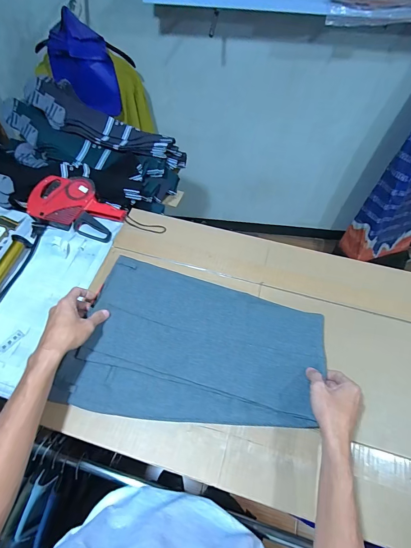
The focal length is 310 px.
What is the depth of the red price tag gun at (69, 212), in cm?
76.2
